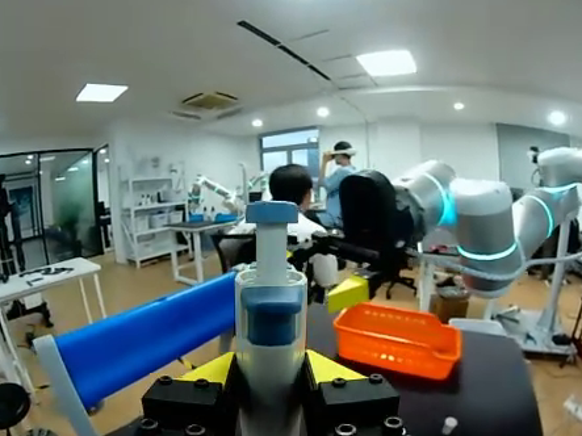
With pixel 398,53 as zero, what's the depth of pixel 220,66? Reply in plain English. 0.40 metres behind.
With pixel 371,305 as zero, what's the depth of pixel 334,122? Reply in plain English. 4.77 metres behind.
With pixel 138,164 as zero, what's the depth of pixel 233,139? Reply in plain English. 1.99 metres behind.
How far off is pixel 199,146 from whoever took this picture? Reply in plain English. It's 5.36 metres away.
What's the as-the-crow-flies distance from pixel 398,53 to pixel 371,305? Reply in plain English. My estimate is 2.79 metres.
